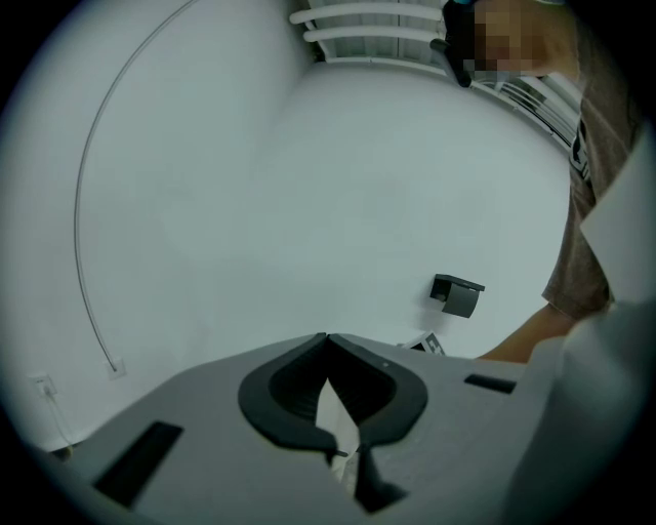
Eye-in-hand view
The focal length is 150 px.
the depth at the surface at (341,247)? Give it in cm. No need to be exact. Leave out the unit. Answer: 64
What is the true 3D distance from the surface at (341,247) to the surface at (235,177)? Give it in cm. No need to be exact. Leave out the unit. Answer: 69
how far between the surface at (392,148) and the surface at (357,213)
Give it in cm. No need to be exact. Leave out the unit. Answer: 39
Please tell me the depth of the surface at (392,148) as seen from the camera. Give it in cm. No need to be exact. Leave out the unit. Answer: 62
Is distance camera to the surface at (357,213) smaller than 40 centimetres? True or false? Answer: false
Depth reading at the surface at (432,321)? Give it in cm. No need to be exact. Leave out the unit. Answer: 53
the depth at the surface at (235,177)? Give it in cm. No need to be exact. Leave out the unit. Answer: 71
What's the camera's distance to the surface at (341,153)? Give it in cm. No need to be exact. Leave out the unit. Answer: 68
